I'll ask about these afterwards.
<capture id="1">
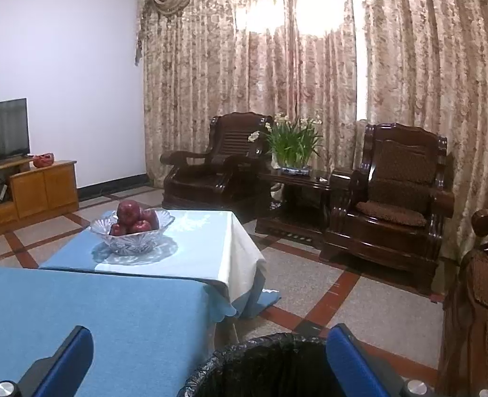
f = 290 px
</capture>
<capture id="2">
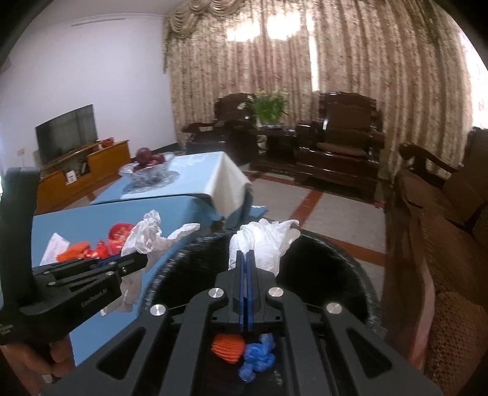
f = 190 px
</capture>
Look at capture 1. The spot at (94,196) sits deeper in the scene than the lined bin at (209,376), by 3.16 meters.
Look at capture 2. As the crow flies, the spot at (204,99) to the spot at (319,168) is 2.52 meters.
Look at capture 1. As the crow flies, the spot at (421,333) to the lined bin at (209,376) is 1.31 meters.
